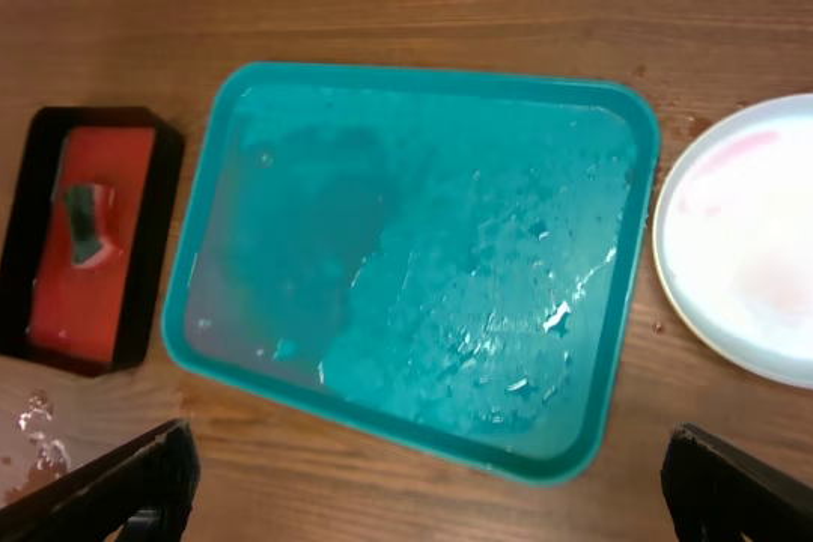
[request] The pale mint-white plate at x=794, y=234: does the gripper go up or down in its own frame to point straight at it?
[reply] down
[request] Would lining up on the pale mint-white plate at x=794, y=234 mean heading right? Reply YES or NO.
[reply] YES
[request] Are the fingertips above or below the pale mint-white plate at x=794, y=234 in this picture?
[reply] below
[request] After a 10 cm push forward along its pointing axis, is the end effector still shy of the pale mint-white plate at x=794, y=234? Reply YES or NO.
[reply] YES
